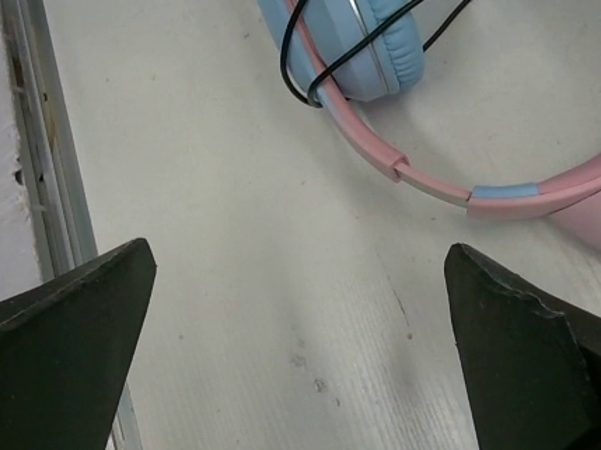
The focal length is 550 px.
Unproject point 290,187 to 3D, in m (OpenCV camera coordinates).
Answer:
(-0.005, -0.019, 0.276)

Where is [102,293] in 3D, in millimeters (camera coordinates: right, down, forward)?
(-42, 15, 120)

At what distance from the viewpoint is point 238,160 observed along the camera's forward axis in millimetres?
293

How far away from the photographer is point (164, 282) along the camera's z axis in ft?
0.988

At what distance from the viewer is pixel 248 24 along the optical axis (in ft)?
0.997

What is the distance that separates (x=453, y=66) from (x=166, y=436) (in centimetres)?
23.1

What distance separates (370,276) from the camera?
0.824 feet

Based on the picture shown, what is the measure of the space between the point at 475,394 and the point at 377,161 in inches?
4.26

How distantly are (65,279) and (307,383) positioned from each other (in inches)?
6.39

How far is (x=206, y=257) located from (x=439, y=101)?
0.142 m

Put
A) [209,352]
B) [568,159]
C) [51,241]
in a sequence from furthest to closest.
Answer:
[51,241] → [209,352] → [568,159]

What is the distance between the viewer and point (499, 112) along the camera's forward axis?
0.775ft

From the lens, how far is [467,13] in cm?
24.9

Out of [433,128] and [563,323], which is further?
[433,128]

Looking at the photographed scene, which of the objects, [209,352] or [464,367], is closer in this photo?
[464,367]

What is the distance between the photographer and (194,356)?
0.938ft

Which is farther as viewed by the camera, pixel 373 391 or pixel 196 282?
pixel 196 282

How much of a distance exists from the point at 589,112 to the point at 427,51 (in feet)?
0.255

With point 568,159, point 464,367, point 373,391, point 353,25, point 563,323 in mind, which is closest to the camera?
point 563,323

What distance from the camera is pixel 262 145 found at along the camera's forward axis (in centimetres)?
28.8

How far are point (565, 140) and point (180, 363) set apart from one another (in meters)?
0.213

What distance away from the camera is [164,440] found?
28.6cm

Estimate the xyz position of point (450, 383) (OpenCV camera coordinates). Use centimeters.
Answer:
(6.3, 6.6, 22.9)
